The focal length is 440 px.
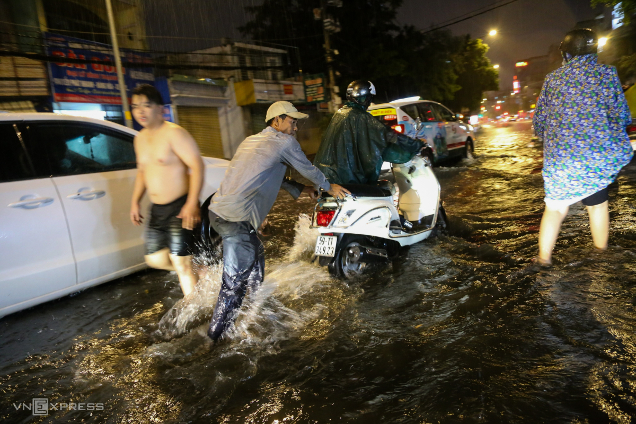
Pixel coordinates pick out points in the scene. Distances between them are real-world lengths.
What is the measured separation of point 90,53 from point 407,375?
15051 mm

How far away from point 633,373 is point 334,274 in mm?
2217

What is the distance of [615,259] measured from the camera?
12.0ft

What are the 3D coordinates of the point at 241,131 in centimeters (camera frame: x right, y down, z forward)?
(-362, -382, 2073)

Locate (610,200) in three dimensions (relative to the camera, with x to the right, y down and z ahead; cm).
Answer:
(400, -16, 596)

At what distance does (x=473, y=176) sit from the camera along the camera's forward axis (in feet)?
31.2

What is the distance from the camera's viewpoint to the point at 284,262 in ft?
15.3

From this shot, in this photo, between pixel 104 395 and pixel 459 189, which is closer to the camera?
pixel 104 395

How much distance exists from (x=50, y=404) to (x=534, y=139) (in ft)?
53.4

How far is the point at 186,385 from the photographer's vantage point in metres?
2.47

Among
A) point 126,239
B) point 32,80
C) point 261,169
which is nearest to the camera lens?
point 261,169

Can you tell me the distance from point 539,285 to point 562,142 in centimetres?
117

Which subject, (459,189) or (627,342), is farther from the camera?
(459,189)

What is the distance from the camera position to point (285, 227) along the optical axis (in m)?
6.44

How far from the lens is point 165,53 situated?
1399cm

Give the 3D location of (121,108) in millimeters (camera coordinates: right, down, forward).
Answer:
(-6815, -3568, 15070)

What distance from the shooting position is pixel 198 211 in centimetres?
302

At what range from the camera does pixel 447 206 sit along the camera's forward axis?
6773 mm

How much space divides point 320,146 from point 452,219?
2.64m

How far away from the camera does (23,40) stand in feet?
41.8

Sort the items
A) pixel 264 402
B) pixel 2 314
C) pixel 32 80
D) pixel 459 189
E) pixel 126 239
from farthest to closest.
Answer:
pixel 32 80 → pixel 459 189 → pixel 126 239 → pixel 2 314 → pixel 264 402

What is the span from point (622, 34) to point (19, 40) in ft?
68.6
